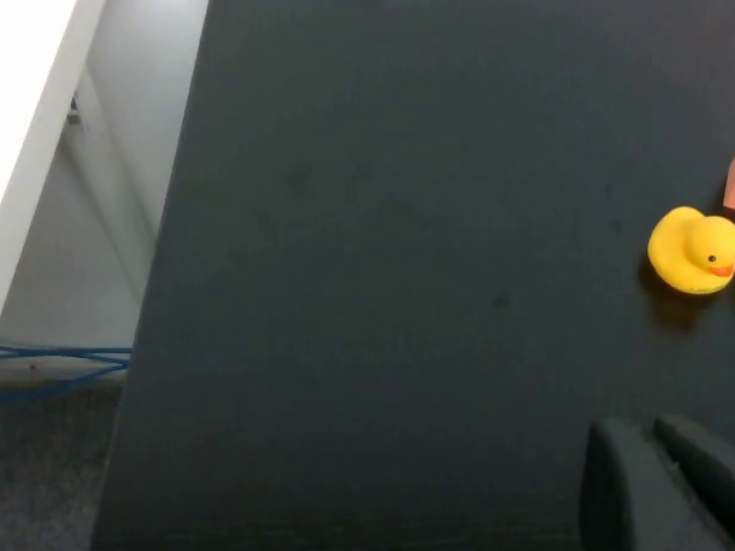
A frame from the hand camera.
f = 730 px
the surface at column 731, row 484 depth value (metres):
0.093
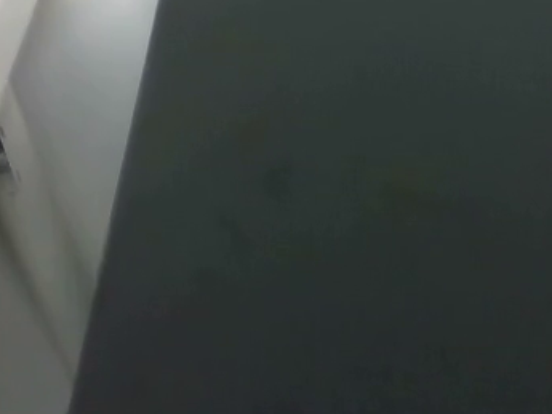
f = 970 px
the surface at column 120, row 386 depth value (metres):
0.432
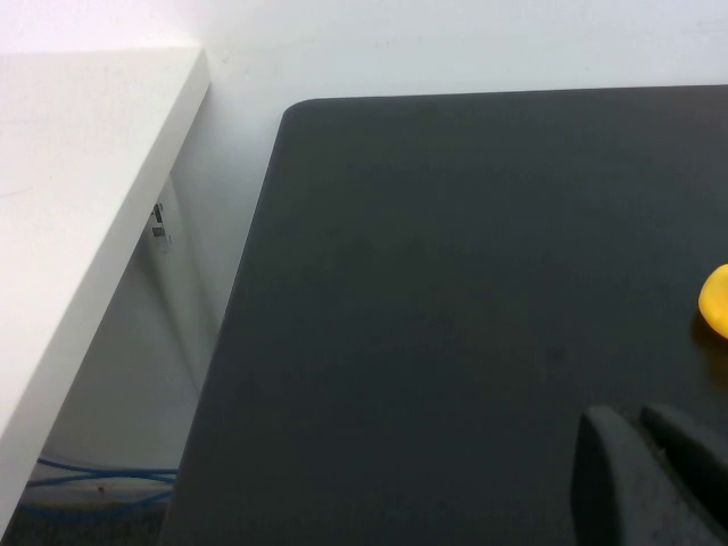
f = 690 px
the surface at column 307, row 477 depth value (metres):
0.377
